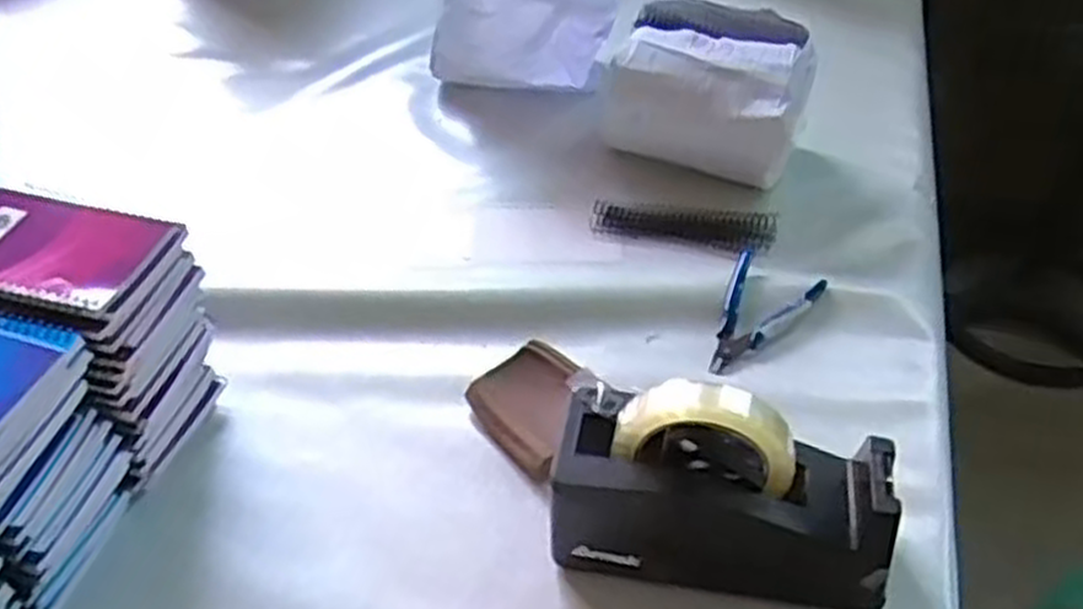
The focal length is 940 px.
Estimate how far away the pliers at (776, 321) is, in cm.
74.5
